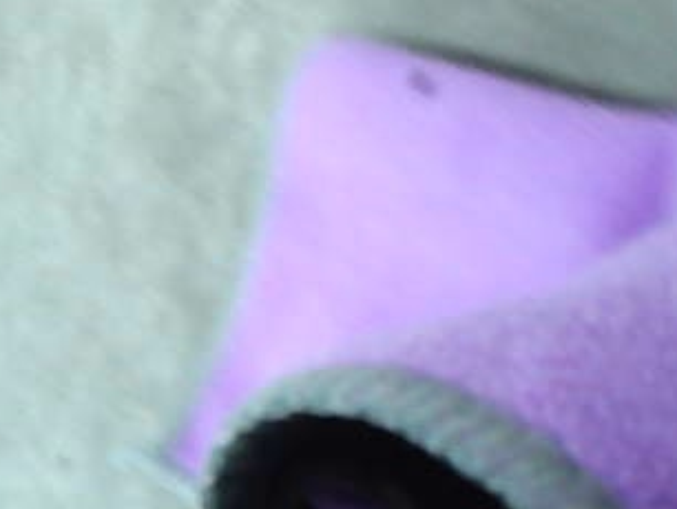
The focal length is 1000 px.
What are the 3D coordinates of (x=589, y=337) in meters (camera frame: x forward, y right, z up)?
(0.096, 0.023, -0.008)

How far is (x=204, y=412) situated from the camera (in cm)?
24.3

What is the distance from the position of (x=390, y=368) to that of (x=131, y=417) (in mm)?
212

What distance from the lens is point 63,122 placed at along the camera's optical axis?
1.195ft

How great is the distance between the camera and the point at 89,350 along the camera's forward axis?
308 millimetres

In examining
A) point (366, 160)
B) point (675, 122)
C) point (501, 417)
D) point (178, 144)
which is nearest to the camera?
point (501, 417)

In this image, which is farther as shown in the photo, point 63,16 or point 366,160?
point 63,16

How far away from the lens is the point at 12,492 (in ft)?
1.039

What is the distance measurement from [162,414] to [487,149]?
0.421 feet

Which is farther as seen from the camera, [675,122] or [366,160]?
[366,160]

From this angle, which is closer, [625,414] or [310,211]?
[625,414]

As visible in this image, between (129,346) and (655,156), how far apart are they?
0.568ft

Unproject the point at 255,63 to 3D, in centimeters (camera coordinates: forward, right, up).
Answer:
(29.0, -2.4, 5.5)

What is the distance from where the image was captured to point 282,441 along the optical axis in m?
0.086

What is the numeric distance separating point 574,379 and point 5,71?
1.221ft

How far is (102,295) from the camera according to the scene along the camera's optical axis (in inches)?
12.29

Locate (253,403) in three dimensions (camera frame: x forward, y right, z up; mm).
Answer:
(83, -7, -13)

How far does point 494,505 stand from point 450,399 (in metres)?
0.020

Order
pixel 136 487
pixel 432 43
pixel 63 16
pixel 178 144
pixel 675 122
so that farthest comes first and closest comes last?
pixel 63 16 > pixel 178 144 > pixel 136 487 > pixel 432 43 > pixel 675 122

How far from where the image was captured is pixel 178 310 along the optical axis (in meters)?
0.282

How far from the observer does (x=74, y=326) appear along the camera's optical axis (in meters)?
0.319

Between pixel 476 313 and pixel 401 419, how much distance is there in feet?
0.071

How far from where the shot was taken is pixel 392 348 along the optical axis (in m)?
0.088
